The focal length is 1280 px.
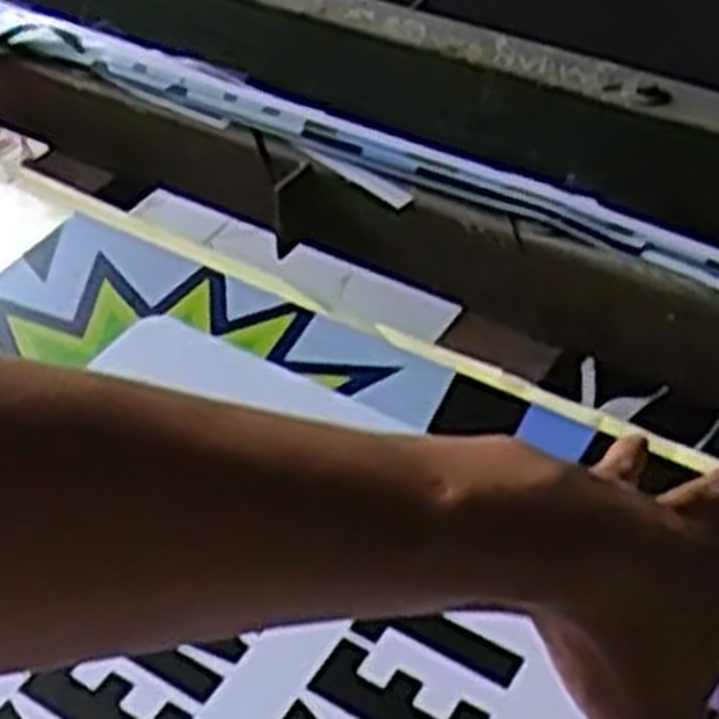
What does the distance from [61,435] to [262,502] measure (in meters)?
0.058

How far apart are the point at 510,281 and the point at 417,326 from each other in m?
0.055

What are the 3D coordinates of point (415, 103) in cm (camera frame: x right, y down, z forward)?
(3.5, -15.8, 78.1)

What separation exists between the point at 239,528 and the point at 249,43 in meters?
0.551

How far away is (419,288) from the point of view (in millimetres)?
665

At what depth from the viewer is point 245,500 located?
1.074ft

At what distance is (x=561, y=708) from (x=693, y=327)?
0.207 metres

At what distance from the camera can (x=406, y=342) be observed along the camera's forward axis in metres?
0.622

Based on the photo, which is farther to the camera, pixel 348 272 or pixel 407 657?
pixel 348 272

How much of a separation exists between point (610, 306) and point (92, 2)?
450 mm

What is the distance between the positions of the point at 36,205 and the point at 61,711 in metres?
0.328

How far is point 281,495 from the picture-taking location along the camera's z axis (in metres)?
0.331

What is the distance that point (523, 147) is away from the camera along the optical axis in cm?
76.3

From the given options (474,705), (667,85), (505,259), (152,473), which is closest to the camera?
(152,473)

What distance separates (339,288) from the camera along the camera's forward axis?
677 millimetres

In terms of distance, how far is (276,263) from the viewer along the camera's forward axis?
2.244ft

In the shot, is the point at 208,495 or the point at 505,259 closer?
the point at 208,495

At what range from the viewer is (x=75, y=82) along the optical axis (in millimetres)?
731

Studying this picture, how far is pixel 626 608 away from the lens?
384 mm

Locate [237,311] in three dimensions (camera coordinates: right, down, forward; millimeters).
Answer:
(-60, -24, 624)

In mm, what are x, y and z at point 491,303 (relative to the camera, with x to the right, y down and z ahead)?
(66, -29, 653)

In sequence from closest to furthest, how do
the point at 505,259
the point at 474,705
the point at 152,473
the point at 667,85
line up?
the point at 152,473, the point at 474,705, the point at 505,259, the point at 667,85
